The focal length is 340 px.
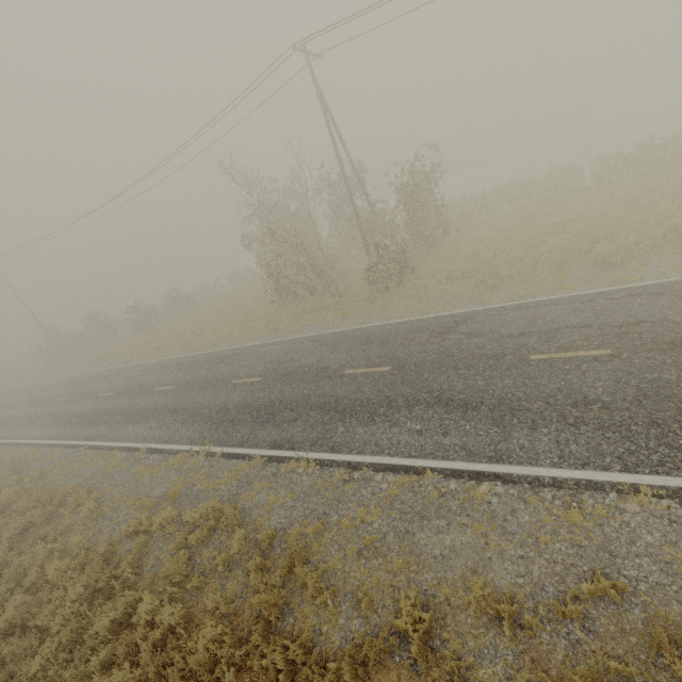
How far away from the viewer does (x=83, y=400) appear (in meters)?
21.1

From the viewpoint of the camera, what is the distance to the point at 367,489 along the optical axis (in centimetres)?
794

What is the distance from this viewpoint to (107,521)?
414 inches

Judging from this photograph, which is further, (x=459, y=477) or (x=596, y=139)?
(x=596, y=139)

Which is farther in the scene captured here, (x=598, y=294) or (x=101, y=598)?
(x=598, y=294)

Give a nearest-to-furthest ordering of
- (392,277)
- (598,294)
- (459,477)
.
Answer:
(459,477)
(598,294)
(392,277)

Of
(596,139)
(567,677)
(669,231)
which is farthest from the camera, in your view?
(596,139)

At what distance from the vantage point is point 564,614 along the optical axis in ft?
15.6

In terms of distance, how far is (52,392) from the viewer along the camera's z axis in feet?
84.1

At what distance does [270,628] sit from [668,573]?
6.40 m

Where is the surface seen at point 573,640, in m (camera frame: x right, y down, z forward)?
(3.14, 4.04, 4.60)

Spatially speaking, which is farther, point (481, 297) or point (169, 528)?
point (481, 297)

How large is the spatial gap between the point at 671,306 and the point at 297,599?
1144cm

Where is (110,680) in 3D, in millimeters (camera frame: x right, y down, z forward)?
(-4326, 6365, 6395)

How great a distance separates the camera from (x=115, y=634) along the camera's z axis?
24.1 feet

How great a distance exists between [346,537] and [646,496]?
5.38 m

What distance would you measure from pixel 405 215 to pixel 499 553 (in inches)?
687

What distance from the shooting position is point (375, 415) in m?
9.71

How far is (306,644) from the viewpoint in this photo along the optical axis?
580 centimetres

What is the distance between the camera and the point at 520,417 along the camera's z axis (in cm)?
777

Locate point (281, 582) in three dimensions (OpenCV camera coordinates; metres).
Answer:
(-1.15, 4.69, 6.63)

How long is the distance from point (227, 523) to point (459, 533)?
543 centimetres
